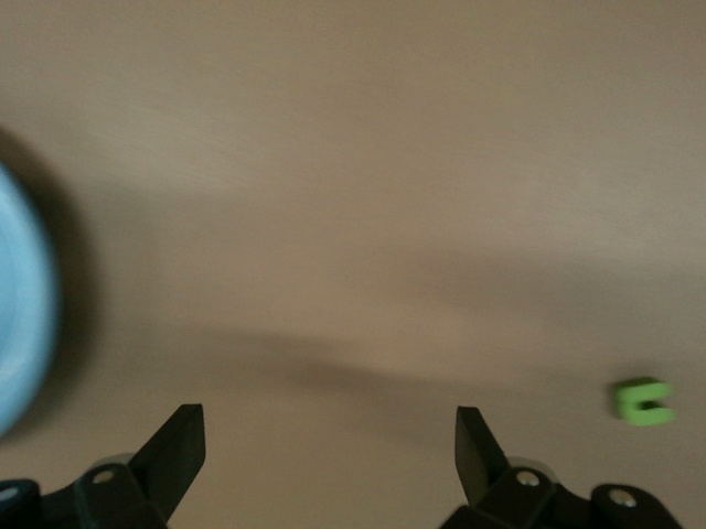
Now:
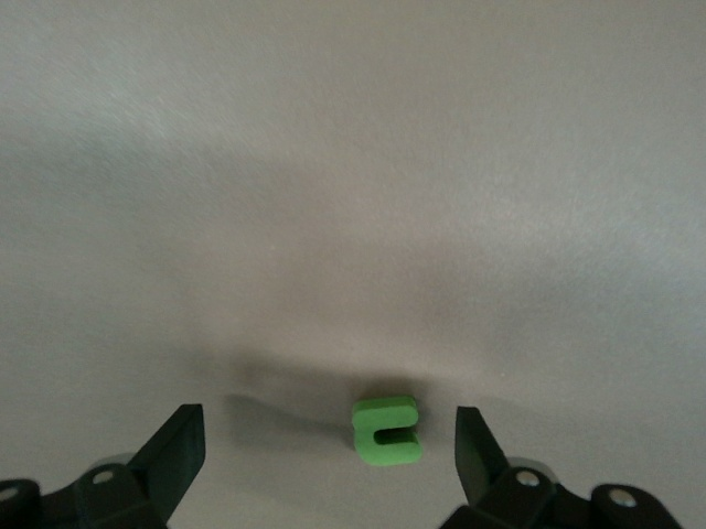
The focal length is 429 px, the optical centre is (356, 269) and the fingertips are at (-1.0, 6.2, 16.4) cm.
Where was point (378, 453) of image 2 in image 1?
[639, 417]
